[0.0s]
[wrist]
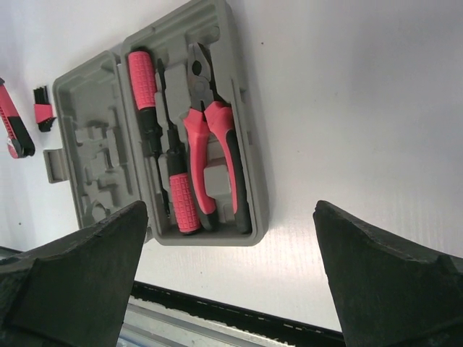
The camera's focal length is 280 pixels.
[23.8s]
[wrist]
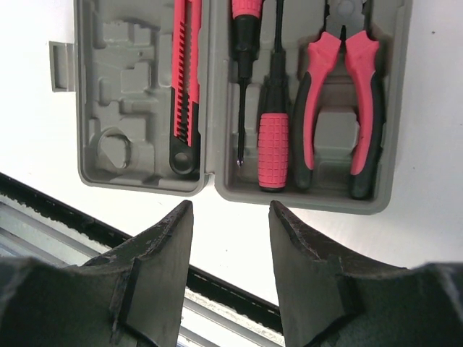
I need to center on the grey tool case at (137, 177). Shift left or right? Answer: Left
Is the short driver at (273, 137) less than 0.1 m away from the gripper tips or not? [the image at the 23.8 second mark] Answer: Yes
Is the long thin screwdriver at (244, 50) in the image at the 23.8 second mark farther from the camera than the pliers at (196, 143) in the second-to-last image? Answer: No
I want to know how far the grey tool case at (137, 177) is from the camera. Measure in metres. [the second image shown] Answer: Approximately 0.246 m
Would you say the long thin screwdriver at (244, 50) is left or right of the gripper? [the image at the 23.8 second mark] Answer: Right
